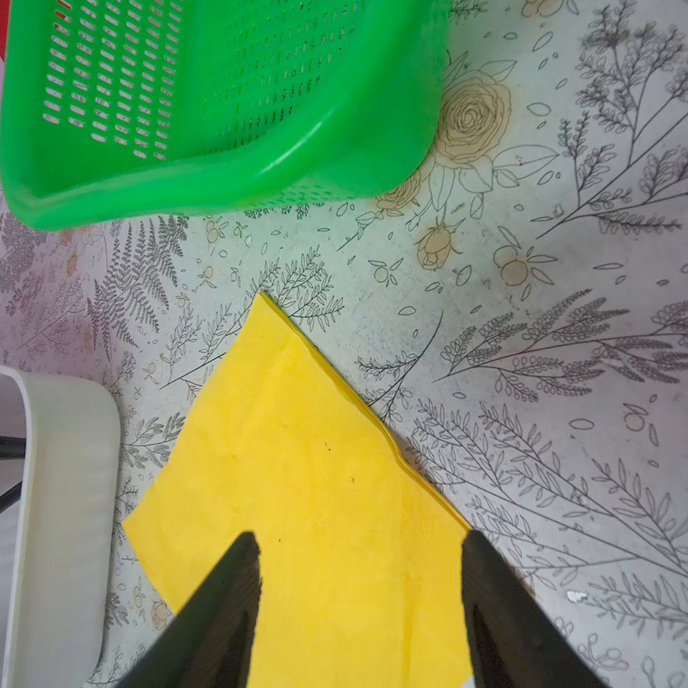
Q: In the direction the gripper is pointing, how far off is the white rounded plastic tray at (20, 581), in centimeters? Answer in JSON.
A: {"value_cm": 9.1}
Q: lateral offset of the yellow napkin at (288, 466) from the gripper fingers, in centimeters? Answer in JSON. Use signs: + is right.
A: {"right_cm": -3.8}
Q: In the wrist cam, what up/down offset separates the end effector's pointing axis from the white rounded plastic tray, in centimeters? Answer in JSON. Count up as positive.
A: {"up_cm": -15.0}
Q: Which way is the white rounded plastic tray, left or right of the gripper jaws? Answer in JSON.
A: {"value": "left"}
